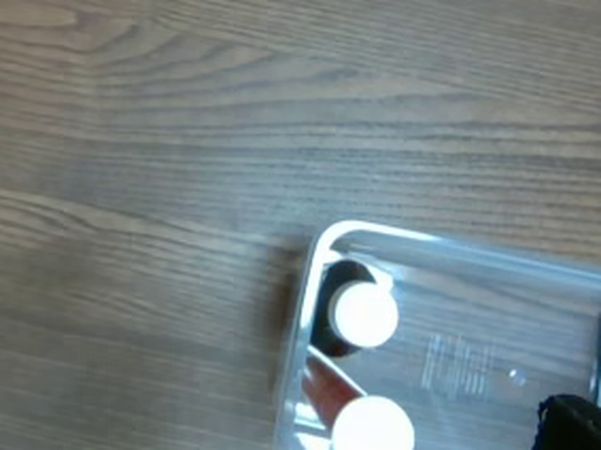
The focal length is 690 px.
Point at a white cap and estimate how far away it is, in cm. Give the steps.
Position in the image: (372, 429)
Edges: (332, 439), (413, 439)
Size in pixels = 413 - 332 = 81 px
Real size ≈ 3.4 cm
Distance from the camera = focal length * real size / size in pixels = 690 * 3.4 / 81 = 29.0 cm
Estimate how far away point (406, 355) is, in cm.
42.9
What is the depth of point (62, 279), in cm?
42.7
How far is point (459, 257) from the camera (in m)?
0.438
